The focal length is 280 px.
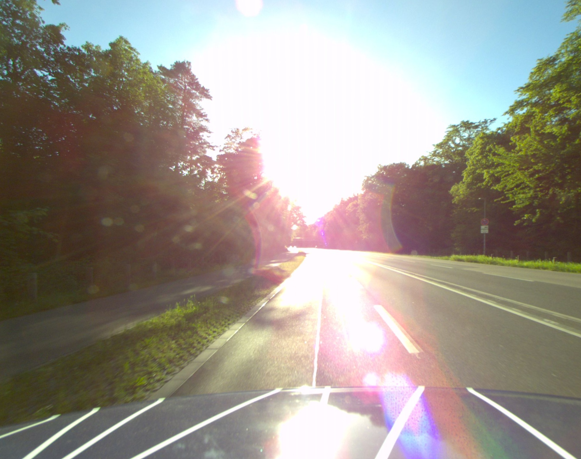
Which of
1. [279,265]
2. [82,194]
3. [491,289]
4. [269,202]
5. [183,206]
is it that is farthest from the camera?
[269,202]

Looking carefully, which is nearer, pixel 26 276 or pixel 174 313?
pixel 174 313

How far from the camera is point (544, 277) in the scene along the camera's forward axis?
10.4m

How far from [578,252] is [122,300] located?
2307 cm

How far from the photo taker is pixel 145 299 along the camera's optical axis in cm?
943

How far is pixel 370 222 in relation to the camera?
58.3 meters

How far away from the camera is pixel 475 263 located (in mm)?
17782

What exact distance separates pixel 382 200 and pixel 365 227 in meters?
8.37

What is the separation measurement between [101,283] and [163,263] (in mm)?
4532

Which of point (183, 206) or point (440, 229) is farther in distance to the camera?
point (440, 229)

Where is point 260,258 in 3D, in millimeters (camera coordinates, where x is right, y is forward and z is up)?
(-3221, 33299, -3487)

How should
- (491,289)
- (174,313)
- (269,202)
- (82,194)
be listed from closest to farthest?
(174,313) < (491,289) < (82,194) < (269,202)

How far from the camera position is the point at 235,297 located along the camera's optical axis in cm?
908

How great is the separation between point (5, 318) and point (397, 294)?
9.96 m

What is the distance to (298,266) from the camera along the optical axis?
877 inches

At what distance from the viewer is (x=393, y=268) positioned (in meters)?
18.0

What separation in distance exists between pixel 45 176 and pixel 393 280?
51.2 ft

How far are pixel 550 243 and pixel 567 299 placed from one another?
15.3 m

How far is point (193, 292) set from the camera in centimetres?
1059

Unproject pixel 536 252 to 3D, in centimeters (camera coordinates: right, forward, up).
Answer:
(1923, 1905, -172)

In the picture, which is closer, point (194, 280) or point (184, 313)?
point (184, 313)

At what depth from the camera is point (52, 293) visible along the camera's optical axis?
9.35 m

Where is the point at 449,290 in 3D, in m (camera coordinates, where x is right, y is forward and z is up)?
(5.61, 8.95, -2.13)
